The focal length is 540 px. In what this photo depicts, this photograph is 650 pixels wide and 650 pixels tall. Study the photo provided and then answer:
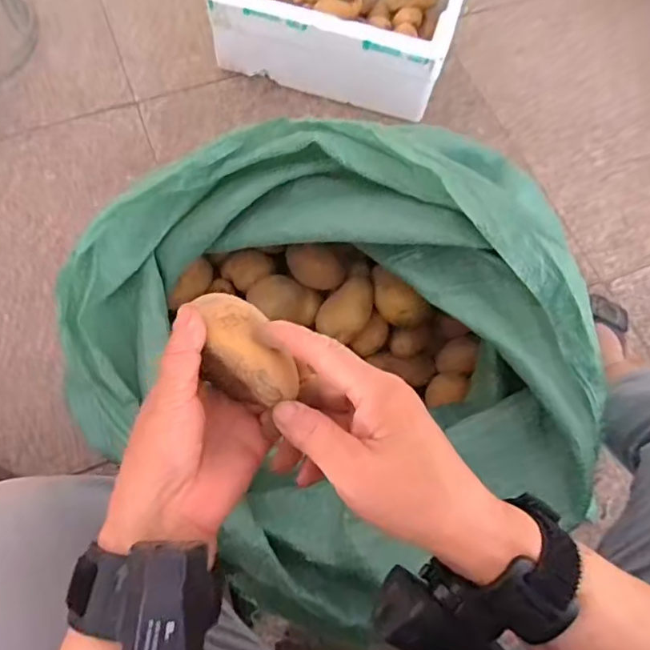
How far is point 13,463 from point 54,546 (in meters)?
0.505

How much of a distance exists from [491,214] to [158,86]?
2.601ft

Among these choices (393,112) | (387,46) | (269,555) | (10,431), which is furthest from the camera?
(393,112)

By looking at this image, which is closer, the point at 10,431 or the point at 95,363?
the point at 95,363

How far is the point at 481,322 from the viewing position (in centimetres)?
44.4

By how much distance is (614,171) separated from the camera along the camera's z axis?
3.145ft

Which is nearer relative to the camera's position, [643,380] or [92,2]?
[643,380]

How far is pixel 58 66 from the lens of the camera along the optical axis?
0.967 metres

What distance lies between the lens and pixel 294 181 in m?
0.489

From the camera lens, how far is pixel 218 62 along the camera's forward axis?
975 millimetres

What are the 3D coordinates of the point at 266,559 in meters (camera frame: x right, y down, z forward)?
(-0.052, 0.204, 0.471)

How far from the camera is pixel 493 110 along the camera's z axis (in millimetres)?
1073

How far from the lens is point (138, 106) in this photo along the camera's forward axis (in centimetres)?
95.4

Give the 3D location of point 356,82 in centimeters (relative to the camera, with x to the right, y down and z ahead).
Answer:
(5.6, -43.9, 96.6)

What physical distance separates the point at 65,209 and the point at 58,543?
2.303ft

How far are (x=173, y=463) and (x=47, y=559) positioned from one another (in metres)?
0.104

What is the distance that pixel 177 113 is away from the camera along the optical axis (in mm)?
950

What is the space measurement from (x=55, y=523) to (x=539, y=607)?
0.256 m

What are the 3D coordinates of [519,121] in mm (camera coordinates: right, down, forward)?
(370, -391, 1045)

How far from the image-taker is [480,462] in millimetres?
474

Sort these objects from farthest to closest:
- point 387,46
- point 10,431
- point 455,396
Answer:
point 387,46, point 10,431, point 455,396

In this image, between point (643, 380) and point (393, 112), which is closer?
point (643, 380)

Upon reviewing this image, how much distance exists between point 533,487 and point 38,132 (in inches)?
37.12
